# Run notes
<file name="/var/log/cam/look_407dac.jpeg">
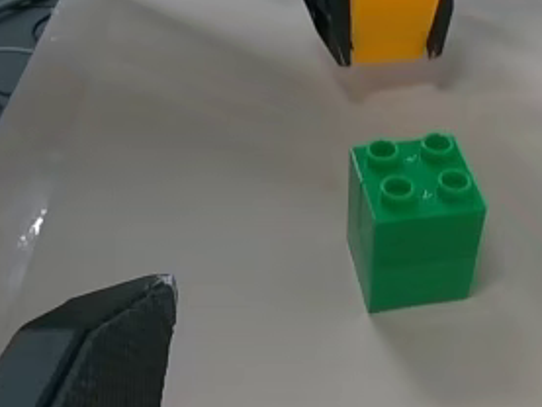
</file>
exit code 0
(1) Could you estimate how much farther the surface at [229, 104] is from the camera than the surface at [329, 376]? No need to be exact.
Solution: ~9 centimetres
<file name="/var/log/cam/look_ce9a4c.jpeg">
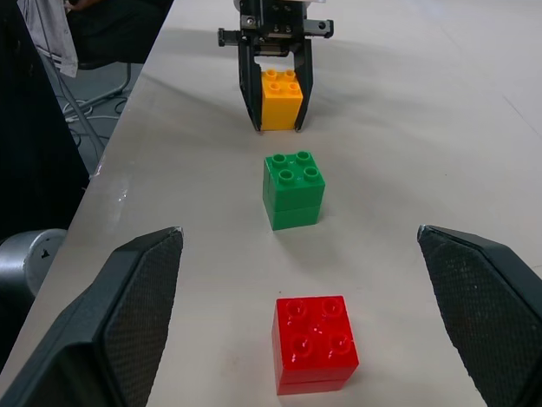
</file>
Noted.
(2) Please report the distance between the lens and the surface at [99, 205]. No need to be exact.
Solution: ~24 centimetres
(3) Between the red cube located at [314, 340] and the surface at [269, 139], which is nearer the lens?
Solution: the red cube located at [314, 340]
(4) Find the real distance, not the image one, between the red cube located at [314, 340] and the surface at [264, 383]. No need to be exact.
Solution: ~4 centimetres
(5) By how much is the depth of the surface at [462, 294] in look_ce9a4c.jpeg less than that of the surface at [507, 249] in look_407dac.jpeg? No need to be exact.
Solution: 15 centimetres
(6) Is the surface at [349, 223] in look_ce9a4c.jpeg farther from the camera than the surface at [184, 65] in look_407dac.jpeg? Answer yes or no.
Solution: no
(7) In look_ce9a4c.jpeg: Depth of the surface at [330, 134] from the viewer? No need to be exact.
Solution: ~30 centimetres
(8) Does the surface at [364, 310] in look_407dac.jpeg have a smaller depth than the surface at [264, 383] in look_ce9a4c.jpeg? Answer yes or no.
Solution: no
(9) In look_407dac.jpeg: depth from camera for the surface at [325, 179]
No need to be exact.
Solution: ~26 centimetres
